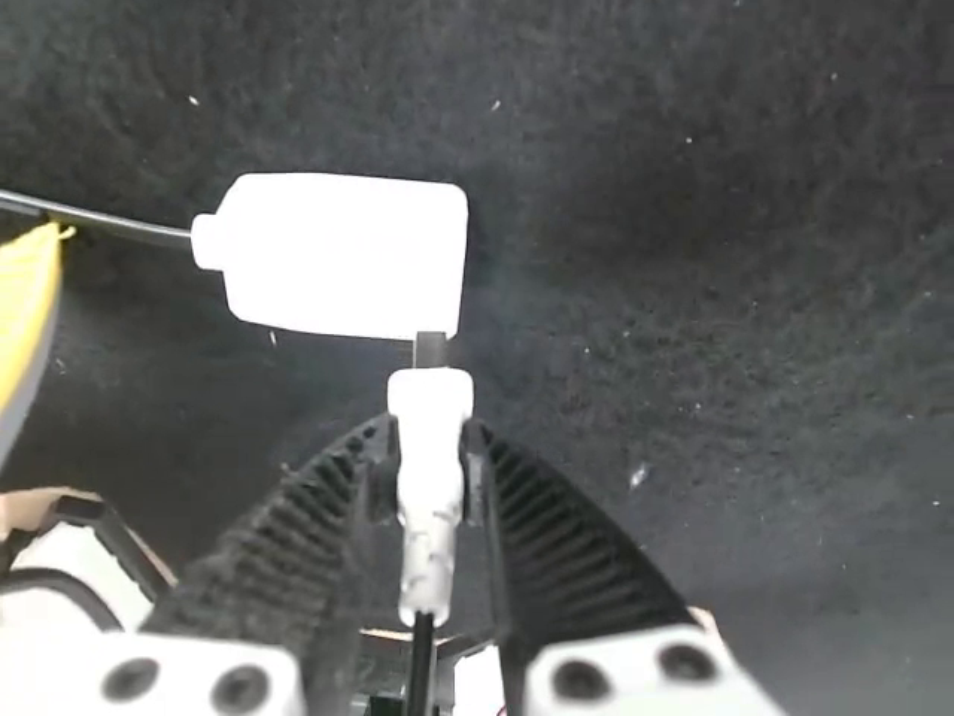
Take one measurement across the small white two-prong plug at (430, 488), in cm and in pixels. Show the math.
Physical size: about 4.3 cm
Endpoints: (430, 369), (430, 612)
Apparent size = 612 - 369 = 243 px
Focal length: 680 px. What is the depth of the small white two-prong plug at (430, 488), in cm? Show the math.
Distance = focal length * physical size / apparent size = 680 * 4.3 / 243 = 12.0 cm
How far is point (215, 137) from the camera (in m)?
0.135
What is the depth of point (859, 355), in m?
0.171
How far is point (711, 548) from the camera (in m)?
0.224
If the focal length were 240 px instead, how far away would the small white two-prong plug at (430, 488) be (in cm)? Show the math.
Distance = focal length * physical size / apparent size = 240 * 4.3 / 243 = 4.2 cm
